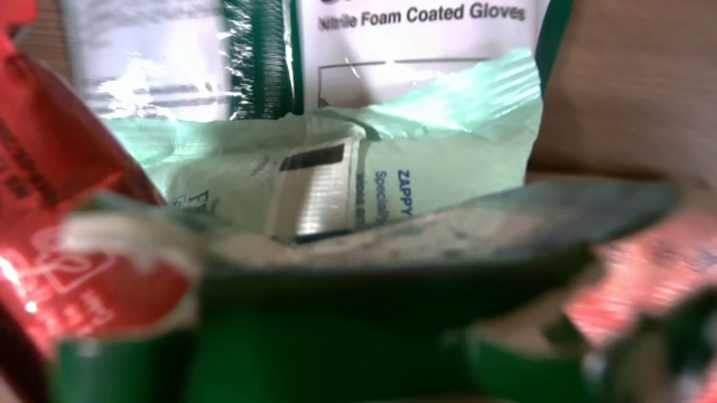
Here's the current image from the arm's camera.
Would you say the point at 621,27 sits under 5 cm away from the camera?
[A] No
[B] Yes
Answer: A
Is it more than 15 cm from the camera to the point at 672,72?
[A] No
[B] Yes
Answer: A
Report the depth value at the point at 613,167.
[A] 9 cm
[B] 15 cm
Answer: A
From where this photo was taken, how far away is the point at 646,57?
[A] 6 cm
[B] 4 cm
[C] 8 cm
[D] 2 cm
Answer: C
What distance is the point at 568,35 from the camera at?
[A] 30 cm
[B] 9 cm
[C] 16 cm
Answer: B
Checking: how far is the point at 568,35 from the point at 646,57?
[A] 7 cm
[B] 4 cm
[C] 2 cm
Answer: C
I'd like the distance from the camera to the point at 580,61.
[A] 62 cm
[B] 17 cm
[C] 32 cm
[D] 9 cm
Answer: D
